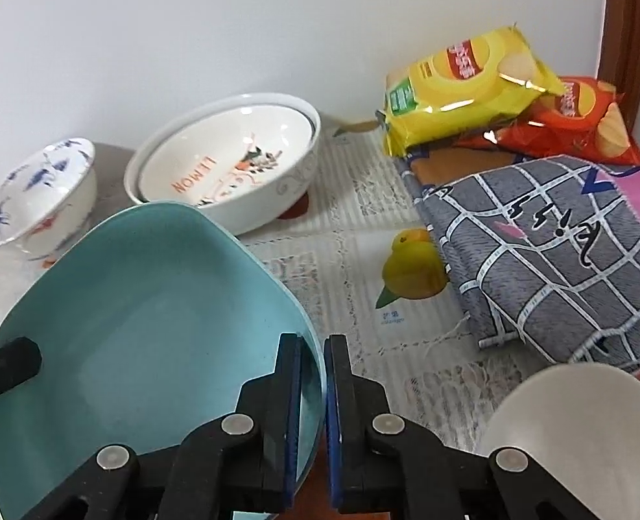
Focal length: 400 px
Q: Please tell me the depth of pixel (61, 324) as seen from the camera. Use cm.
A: 15.5 centimetres
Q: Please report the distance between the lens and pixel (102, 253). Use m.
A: 0.159 metres
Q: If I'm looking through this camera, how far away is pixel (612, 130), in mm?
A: 290 millimetres
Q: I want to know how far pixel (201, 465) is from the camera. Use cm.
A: 6.3 centimetres
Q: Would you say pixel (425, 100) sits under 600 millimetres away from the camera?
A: Yes
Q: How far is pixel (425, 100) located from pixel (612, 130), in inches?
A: 7.5 inches
